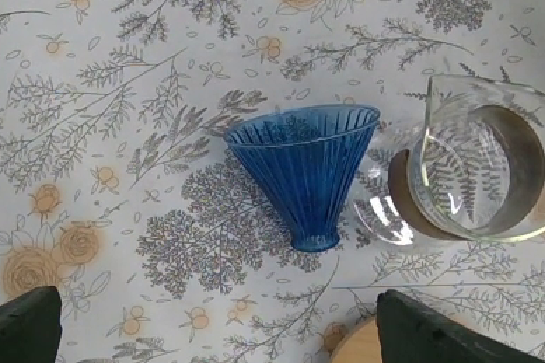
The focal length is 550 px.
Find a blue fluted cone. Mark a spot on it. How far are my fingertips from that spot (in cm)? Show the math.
Where the fingertips would meet: pixel (214, 300), depth: about 14.9 cm
Blue fluted cone: pixel (301, 153), depth: about 30.0 cm
Ahead = object depth - fingertip depth = 30.0 - 14.9 = 15.1 cm
Right of the fingertips: about 4.6 cm
Down from the fingertips: about -6.1 cm
Distance = sqrt(ahead^2 + right^2 + down^2) = sqrt(15.1^2 + 4.6^2 + (-6.1)^2) = 16.9 cm
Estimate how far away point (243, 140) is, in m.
0.338
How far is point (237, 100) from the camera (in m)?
0.379
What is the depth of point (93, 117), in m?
0.382
